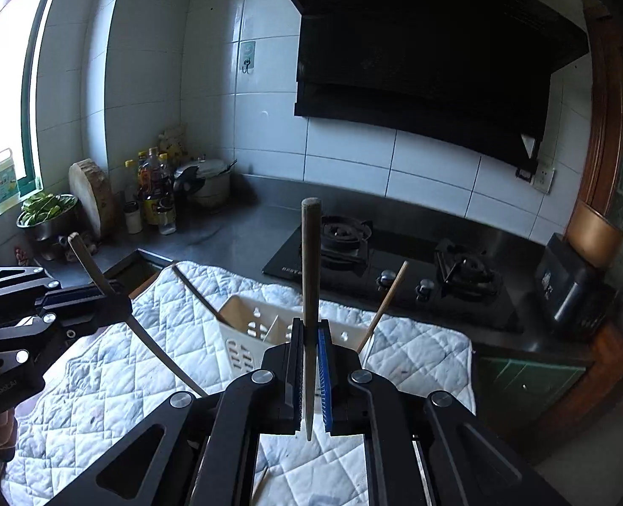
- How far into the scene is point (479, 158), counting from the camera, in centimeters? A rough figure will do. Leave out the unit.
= 76
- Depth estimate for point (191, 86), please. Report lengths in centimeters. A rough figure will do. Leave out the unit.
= 94
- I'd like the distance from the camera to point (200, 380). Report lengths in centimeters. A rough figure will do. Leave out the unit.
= 36
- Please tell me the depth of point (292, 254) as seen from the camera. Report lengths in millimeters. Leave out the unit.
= 750
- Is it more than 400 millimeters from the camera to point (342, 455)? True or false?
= False
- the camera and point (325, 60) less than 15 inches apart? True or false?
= False
